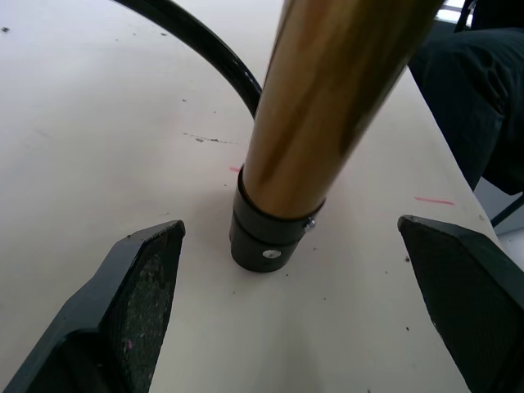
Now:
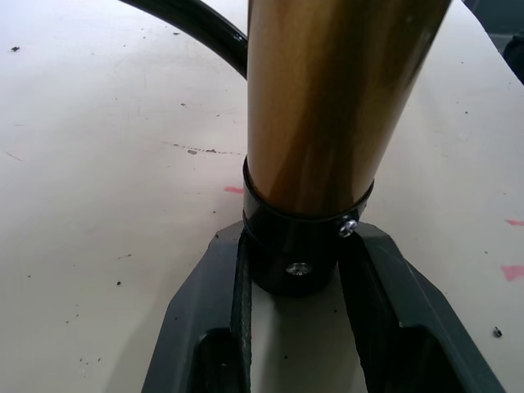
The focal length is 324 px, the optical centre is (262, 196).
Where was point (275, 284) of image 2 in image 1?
on the gripper
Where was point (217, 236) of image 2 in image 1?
on the gripper
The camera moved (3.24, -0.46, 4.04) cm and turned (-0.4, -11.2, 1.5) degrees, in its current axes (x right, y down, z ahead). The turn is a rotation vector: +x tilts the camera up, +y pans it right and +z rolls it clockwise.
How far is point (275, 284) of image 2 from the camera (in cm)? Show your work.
In image 1: it moves with the camera, so can't triangulate
Estimated depth: about 8.7 cm
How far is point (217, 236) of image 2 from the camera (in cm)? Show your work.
In image 1: it moves with the camera, so can't triangulate
Estimated depth: about 8.1 cm
